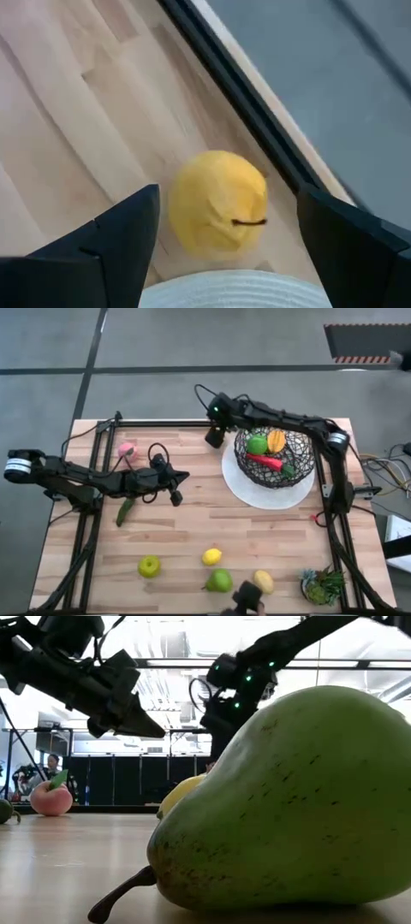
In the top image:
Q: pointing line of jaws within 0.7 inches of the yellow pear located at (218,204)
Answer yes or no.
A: no
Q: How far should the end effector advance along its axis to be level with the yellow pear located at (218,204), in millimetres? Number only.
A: 59
